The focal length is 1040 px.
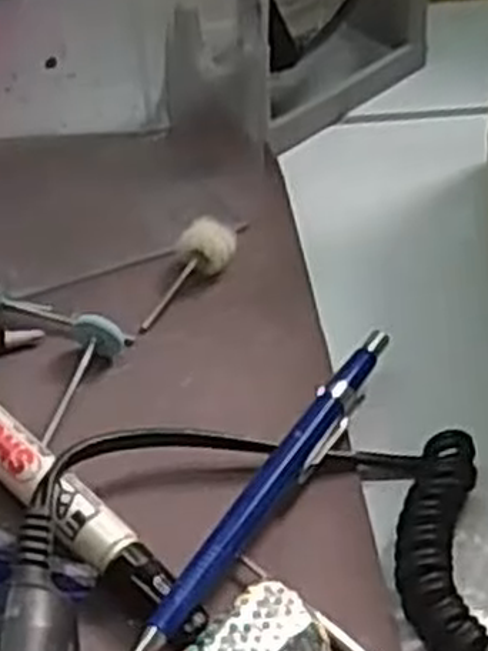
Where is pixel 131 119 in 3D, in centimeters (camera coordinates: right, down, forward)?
(-4.2, -7.4, 39.3)

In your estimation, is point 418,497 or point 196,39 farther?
point 196,39

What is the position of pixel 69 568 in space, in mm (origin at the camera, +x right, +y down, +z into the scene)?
(-44, 61, 255)

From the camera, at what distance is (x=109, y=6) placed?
0.367 m

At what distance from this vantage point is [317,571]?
27.5 centimetres

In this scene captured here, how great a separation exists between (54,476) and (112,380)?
56 millimetres

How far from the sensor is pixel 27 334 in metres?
0.324

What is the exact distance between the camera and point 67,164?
387 mm

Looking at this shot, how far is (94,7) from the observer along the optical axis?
1.197ft

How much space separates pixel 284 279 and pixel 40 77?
0.355ft

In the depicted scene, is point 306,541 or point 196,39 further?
point 196,39

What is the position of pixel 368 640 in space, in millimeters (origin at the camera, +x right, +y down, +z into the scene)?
(32, 80, 261)

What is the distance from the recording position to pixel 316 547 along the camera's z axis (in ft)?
0.919

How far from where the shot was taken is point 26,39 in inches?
14.02

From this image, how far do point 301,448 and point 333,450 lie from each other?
17 mm

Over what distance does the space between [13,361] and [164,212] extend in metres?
0.082

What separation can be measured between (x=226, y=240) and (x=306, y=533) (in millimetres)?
108

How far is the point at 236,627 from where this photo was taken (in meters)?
0.241

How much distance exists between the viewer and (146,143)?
0.398m

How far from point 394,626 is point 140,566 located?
6.7cm
